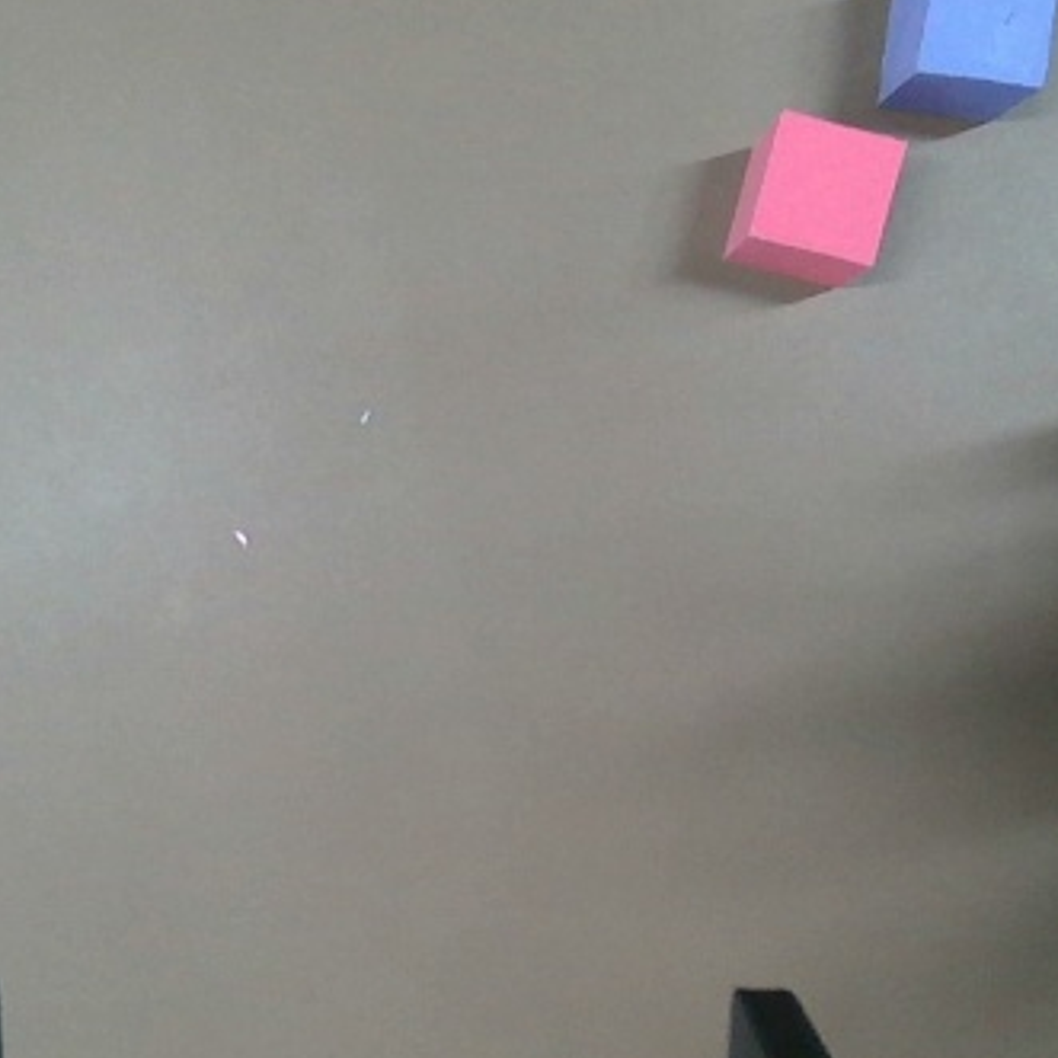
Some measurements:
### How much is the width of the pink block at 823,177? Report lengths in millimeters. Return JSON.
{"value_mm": 66}

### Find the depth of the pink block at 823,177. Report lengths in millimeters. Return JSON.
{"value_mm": 569}

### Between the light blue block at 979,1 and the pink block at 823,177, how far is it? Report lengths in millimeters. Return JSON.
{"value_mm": 107}

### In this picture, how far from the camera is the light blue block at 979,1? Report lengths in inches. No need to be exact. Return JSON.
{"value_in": 22}

